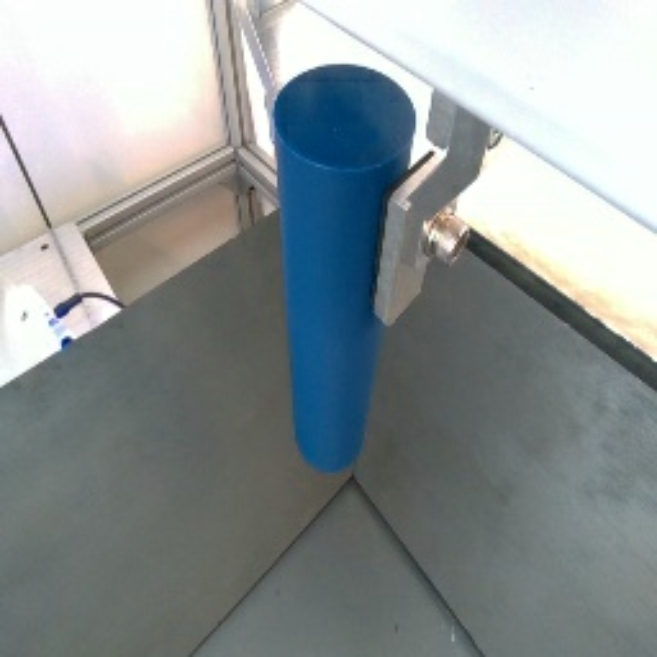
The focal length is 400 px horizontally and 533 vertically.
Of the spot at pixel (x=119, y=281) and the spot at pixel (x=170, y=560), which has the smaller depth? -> Closer: the spot at pixel (x=170, y=560)
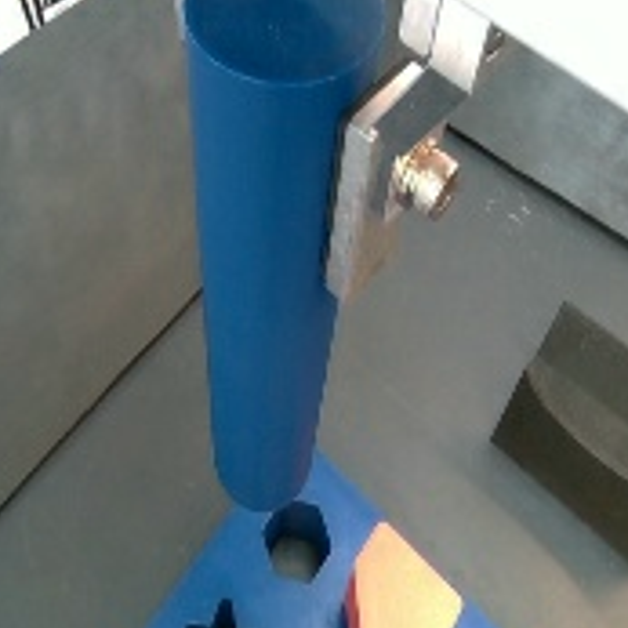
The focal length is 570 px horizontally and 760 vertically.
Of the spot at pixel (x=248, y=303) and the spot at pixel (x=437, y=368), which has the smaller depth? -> Closer: the spot at pixel (x=248, y=303)
